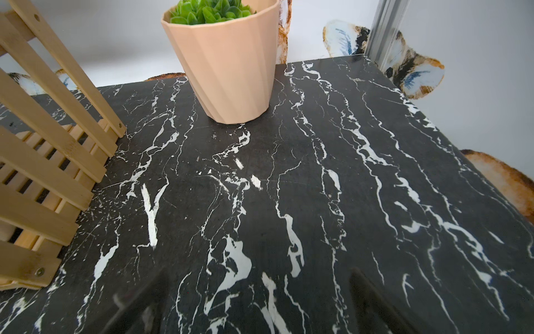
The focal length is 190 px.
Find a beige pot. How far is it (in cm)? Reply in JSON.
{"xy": [225, 52], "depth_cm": 19.1}
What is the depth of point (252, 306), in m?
0.144
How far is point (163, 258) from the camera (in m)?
0.171
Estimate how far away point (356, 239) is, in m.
0.166
